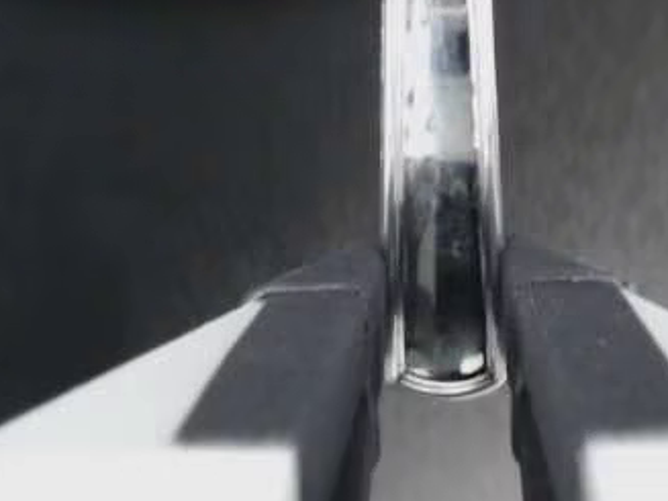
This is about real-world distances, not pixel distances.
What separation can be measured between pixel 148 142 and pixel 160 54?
0.056 ft

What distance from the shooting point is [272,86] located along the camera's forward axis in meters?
0.252

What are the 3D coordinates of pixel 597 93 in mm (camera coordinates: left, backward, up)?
(-54, -264, 32)

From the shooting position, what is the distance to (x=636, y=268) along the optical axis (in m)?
0.260

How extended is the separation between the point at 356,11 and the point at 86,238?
0.223 feet

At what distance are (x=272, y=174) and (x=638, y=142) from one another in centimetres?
7.6

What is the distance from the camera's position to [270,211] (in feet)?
0.815

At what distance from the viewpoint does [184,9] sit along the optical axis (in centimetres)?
25.0

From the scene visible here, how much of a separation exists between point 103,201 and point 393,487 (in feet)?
0.248

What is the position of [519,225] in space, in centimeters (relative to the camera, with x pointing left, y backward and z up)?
(-3.7, -25.8, 0.5)

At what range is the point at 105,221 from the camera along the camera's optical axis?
0.243 meters

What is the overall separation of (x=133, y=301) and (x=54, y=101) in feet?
0.130

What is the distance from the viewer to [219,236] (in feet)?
0.808

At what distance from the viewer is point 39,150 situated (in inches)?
9.54

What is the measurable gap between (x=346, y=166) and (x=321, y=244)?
0.016 meters

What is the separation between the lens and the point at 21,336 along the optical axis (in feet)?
0.780

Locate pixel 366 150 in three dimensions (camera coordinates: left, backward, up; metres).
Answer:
(-0.006, -0.254, 0.020)

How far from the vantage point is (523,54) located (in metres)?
0.262
